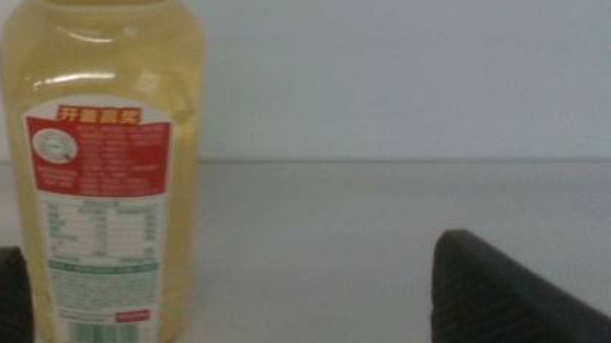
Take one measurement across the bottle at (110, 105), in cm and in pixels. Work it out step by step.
Physical size ≈ 5.7 cm
Endpoints: (5, 105), (199, 105)
Apparent size = 199 − 5 = 194 px
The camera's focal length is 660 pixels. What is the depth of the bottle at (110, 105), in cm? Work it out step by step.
Distance from the camera = focal length × physical size ÷ apparent size = 660 × 5.7 ÷ 194 = 19.4 cm
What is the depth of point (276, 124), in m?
0.362
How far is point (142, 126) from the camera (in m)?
0.190
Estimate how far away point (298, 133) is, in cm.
36.7
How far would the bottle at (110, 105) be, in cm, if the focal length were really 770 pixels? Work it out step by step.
Distance from the camera = focal length × physical size ÷ apparent size = 770 × 5.7 ÷ 194 = 22.6 cm
